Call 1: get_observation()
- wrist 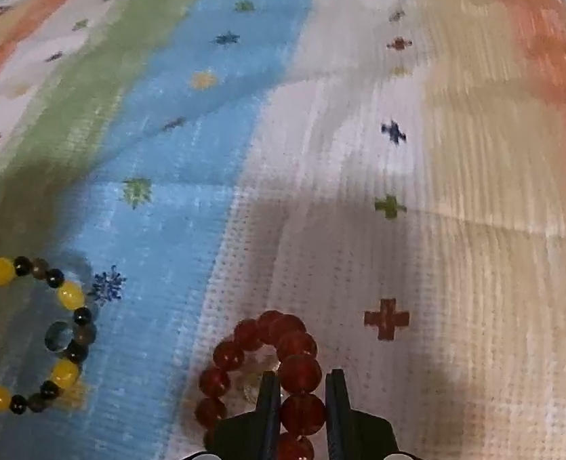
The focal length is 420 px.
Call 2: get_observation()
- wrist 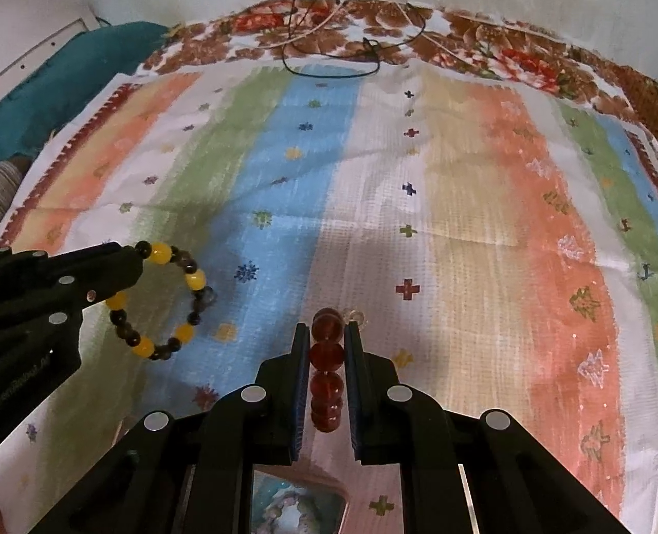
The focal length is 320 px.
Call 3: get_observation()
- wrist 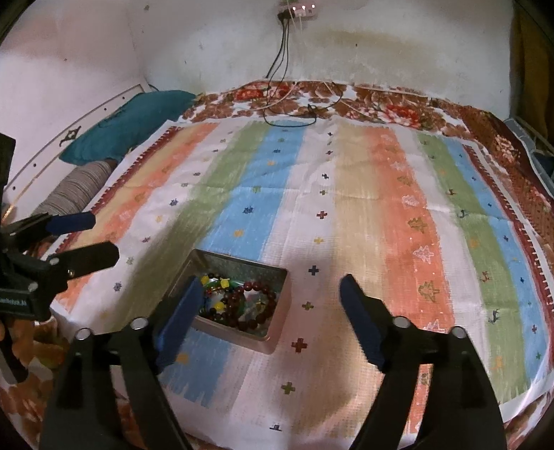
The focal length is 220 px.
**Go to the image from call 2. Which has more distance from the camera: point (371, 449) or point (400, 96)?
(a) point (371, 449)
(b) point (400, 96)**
b

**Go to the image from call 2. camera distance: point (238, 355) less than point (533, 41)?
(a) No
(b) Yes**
b

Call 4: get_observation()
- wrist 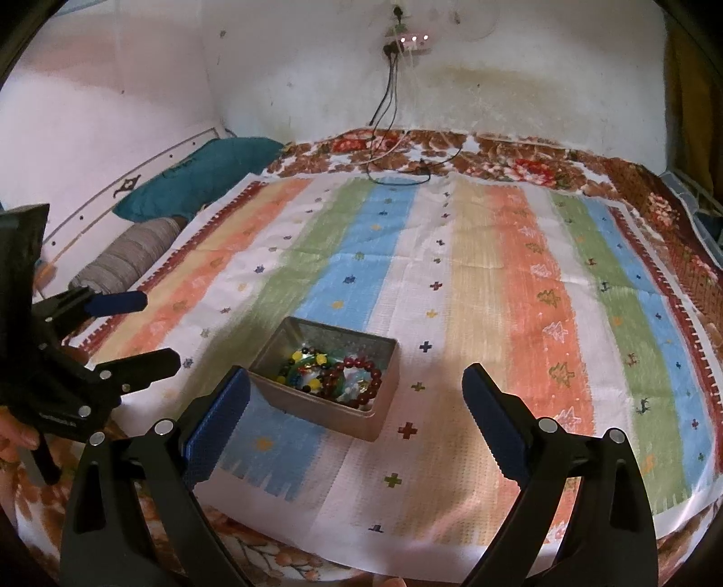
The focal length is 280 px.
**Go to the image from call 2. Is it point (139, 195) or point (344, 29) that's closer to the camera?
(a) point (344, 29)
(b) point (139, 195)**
b

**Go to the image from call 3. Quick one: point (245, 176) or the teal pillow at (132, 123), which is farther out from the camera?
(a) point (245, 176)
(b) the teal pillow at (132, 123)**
b

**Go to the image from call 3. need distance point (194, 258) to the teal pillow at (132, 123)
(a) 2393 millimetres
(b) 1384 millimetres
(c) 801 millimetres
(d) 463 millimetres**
c

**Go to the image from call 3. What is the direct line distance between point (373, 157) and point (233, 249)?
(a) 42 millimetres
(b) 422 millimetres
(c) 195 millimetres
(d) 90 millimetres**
b

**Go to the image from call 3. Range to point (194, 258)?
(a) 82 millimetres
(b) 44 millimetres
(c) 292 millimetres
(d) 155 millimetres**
c

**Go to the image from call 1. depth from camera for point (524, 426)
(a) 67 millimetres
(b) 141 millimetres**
b

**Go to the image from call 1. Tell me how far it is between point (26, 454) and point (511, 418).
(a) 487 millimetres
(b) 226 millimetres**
b

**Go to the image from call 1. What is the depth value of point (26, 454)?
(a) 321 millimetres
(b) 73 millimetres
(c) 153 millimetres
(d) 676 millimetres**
c

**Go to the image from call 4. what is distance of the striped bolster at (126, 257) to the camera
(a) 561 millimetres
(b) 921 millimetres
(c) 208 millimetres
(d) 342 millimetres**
a

